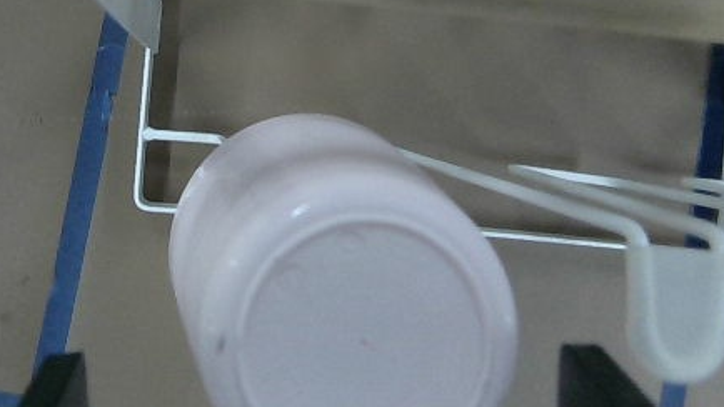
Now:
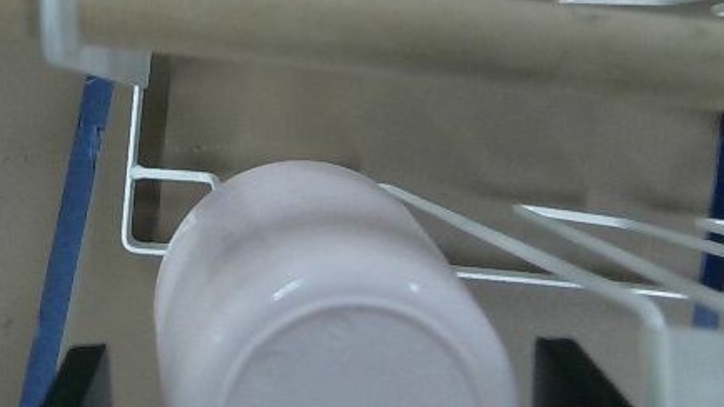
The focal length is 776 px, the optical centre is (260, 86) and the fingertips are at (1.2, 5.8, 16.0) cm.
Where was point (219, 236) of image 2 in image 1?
[237, 170]
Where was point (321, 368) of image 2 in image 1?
[335, 279]
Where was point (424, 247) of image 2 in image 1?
[427, 176]
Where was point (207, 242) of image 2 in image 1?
[226, 177]
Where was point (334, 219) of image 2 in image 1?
[344, 153]
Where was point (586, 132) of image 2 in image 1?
[577, 96]
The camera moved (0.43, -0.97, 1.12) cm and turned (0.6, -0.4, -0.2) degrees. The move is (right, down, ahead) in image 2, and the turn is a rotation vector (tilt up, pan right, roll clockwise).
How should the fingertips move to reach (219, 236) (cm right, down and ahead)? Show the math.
Match in image 1: (237, 170)
Lens distortion: small
Without the rotation = (237, 170) rotated by (-0.6, 0.4, 0.2) degrees = (242, 178)
Parallax in y = 178 - 236 = -58 px
Pixels from centre = 178 - 86 = 92 px
Depth = (focal length * move down - pixels from centre * move ahead) / parallax = (776 * (-0.97) - 92 * 1.12) / (-58) = (-752.72 - 103.04) / (-58) = -855.76 / (-58) = 14.8 cm
Right of the camera = (x - centre x) * depth / focal length = (219 - 260) * 14.8 / 776 = -0.8 cm
Down from the camera = (y - centre y) * depth / focal length = (236 - 86) * 14.8 / 776 = 2.9 cm
From the fingertips = (right, down, depth) - fingertips = (-0.8, 2.9, 14.8) - (1.2, 5.8, 16.0) = (-2.0, -2.9, -1.2) cm
Would closing now pinch that exact spot? no
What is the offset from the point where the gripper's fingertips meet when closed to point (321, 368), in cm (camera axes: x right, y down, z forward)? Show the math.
Match in image 1: (335, 279)
Lens distortion: small
Without the rotation = (335, 279) rotated by (-0.6, 0.4, 0.2) degrees = (340, 288)
Parallax in y = 288 - 368 = -80 px
Pixels from centre = 288 - 86 = 202 px
Depth = (focal length * move down - pixels from centre * move ahead) / parallax = (776 * (-0.97) - 202 * 1.12) / (-80) = (-752.72 - 226.24) / (-80) = -978.96 / (-80) = 12.2 cm
Right of the camera = (x - centre x) * depth / focal length = (321 - 260) * 12.2 / 776 = 1.0 cm
Down from the camera = (y - centre y) * depth / focal length = (368 - 86) * 12.2 / 776 = 4.4 cm
From the fingertips = (right, down, depth) - fingertips = (1.0, 4.4, 12.2) - (1.2, 5.8, 16.0) = (-0.2, -1.4, -3.8) cm
Would closing now pinch that exact spot? maybe
